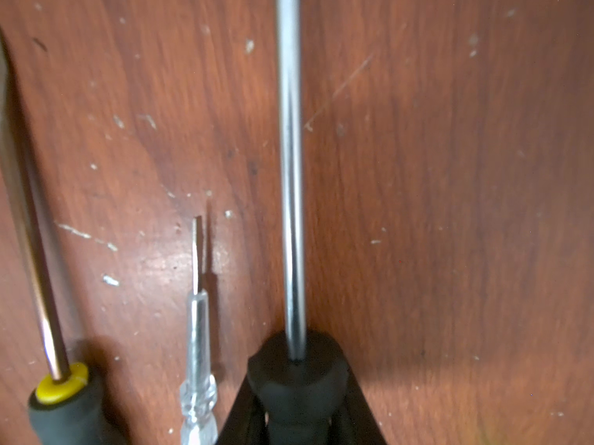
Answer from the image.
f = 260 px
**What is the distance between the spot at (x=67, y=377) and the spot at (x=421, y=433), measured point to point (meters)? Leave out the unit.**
0.130

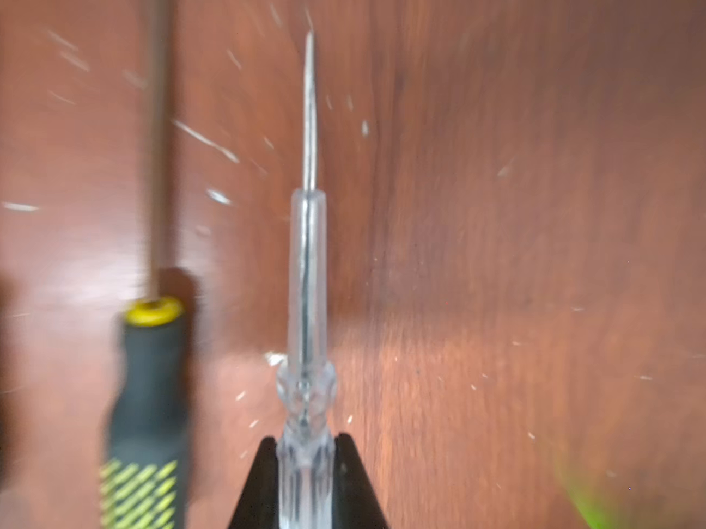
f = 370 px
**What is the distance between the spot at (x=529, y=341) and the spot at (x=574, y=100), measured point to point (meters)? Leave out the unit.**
0.077

